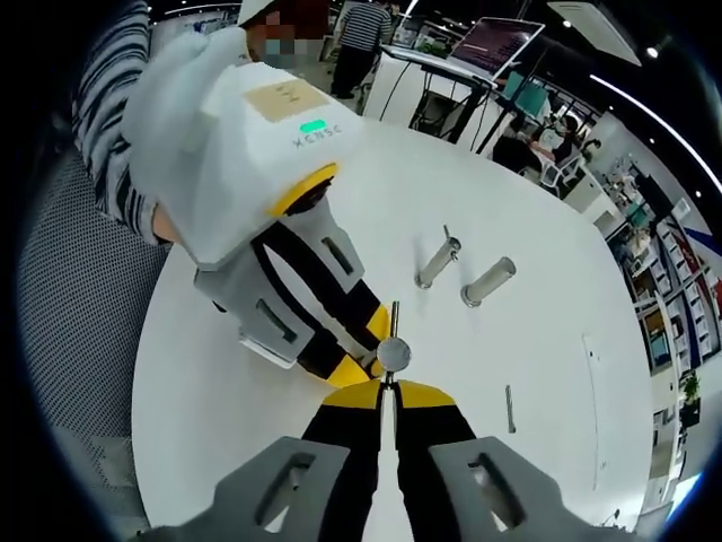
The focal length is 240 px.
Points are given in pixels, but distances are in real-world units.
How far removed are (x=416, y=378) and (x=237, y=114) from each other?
19.8 centimetres

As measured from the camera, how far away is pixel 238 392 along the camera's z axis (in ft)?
0.449

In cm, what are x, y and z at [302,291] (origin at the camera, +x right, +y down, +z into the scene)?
(-6.1, 1.3, 19.4)

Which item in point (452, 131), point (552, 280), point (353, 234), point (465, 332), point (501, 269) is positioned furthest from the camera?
point (452, 131)

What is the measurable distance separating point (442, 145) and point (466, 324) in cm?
39.8

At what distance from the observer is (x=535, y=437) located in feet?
0.562

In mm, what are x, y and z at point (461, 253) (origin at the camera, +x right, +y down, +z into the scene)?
(103, -27, 273)

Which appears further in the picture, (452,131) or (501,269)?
(452,131)

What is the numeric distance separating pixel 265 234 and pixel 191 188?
6.2 cm

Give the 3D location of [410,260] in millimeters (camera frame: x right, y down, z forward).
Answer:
(35, -17, 244)

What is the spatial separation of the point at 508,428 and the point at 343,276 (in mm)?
214

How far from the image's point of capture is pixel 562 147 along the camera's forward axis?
1539 millimetres

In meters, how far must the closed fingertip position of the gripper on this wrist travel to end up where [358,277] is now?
0.065

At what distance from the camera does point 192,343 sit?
0.141m

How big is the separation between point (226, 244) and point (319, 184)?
3.5cm

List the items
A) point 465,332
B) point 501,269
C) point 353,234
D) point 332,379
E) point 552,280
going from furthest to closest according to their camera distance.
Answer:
point 552,280, point 353,234, point 465,332, point 501,269, point 332,379

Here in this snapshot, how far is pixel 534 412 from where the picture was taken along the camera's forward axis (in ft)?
0.614

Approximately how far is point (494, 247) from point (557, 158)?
2.388 meters

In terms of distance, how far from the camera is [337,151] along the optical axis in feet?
0.205

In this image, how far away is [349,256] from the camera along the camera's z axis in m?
0.139

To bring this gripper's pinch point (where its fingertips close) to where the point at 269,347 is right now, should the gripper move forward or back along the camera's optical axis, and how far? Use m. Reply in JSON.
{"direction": "back", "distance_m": 0.023}

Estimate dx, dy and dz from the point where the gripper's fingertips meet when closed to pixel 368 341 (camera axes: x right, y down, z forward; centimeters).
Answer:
(-0.9, -2.0, 2.6)

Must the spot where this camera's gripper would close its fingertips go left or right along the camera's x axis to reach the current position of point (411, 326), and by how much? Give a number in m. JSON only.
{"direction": "right", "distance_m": 0.027}

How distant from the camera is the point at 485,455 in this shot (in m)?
0.047

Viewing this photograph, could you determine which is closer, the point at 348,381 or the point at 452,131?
the point at 348,381

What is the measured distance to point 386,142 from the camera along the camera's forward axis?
0.372 meters

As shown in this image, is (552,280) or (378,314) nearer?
(378,314)
